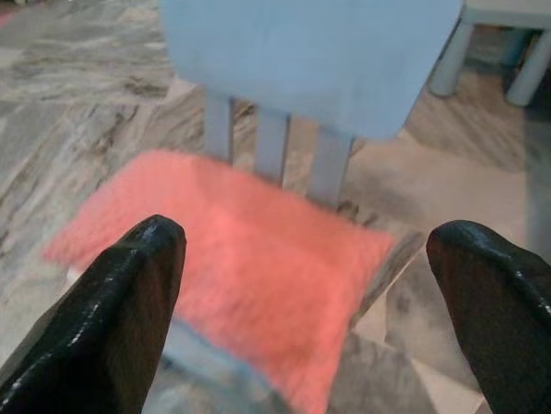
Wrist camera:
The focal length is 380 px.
The picture puts the pillow at [231, 239] at a depth of 45 cm.
Comparing point [222, 288] with point [497, 377], the object at greater depth is point [222, 288].
Judging by eye, point [81, 244] is 48 cm from the camera.
Comparing point [501, 328] with point [3, 192], the nearer to the camera is point [501, 328].
Seen from the camera, point [471, 319] lies at a depth of 8 cm.
